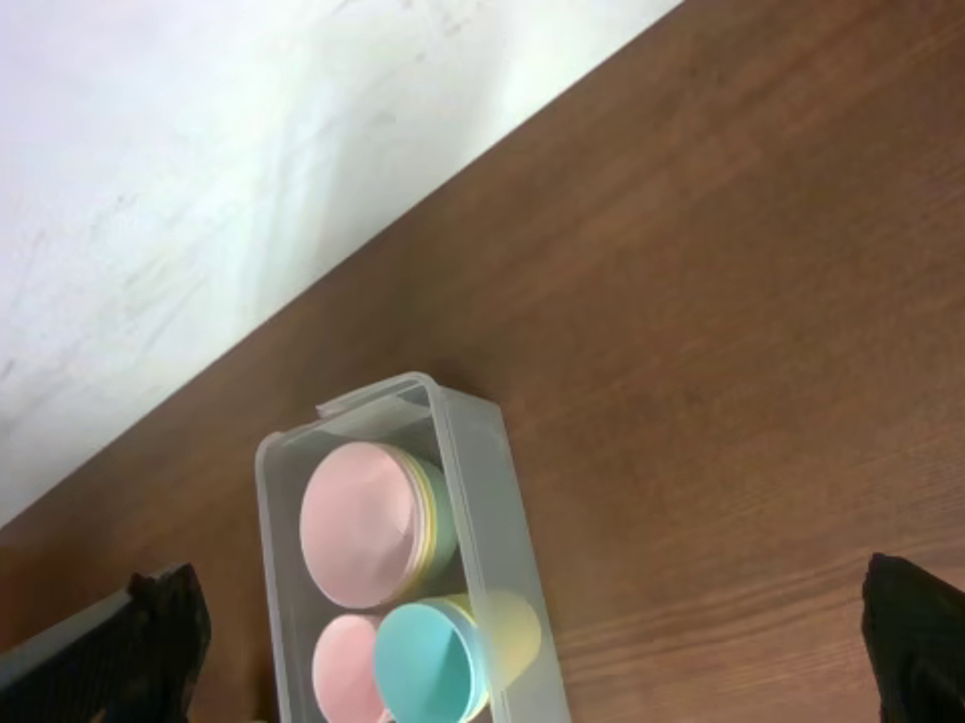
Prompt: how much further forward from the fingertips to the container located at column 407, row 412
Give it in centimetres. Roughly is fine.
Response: 36 cm

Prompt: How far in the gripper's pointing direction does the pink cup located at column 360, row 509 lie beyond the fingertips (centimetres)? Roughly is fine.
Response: 33 cm

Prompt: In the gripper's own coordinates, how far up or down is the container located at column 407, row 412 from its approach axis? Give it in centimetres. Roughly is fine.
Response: 17 cm down

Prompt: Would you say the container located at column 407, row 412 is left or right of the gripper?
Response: left

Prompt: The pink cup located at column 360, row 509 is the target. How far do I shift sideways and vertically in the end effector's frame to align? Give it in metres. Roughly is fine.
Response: 0.12 m to the left, 0.24 m down

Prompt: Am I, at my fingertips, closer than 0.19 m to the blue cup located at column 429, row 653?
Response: no

